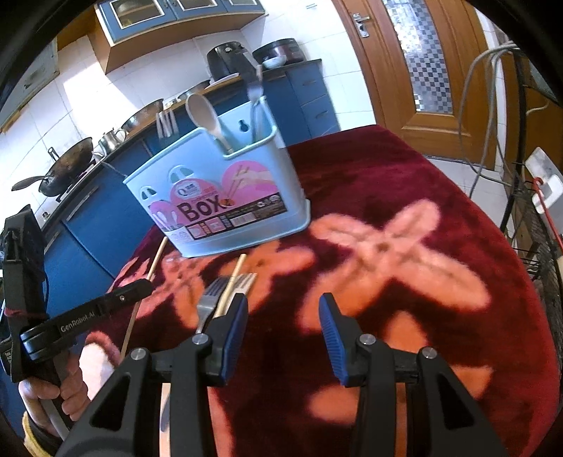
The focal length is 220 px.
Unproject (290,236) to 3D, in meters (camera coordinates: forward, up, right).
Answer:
(0.232, 0.008, 0.008)

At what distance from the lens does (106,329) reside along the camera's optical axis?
225 millimetres

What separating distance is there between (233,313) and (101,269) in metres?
0.730

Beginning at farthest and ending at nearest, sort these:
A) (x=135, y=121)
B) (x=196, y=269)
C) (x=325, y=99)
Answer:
(x=325, y=99), (x=135, y=121), (x=196, y=269)

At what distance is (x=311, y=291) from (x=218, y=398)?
11.1 centimetres

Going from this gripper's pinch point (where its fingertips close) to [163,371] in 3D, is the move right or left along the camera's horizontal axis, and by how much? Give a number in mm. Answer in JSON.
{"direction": "left", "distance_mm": 47}

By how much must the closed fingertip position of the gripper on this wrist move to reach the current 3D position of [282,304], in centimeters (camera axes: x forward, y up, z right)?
(3.7, -1.1, -0.1)

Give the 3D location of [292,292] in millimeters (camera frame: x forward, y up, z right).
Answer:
(172, -39, 9)

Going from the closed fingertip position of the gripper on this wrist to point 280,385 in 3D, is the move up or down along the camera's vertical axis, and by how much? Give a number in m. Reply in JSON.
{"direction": "down", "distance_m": 0.055}

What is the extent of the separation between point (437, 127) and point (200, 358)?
1562 millimetres

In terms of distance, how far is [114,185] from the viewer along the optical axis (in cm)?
52.1

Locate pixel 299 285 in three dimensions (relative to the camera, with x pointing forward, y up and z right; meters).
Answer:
(0.175, -0.034, 0.014)

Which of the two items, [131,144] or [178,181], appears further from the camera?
[131,144]

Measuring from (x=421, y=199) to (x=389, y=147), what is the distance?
0.508 feet

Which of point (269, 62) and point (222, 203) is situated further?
point (269, 62)

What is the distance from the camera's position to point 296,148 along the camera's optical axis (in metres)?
0.425

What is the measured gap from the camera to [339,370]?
70 mm

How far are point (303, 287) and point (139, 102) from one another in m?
1.339

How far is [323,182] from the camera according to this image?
0.290 m

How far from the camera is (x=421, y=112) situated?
0.965 m

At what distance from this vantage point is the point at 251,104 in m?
0.188

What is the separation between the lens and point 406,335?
4.27 inches

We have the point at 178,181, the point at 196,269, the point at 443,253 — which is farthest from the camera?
the point at 196,269

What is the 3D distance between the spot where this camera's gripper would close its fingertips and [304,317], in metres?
0.031

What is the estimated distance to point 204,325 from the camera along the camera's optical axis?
0.586ft

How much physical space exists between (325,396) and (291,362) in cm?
3.3

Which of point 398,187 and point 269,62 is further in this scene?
point 269,62
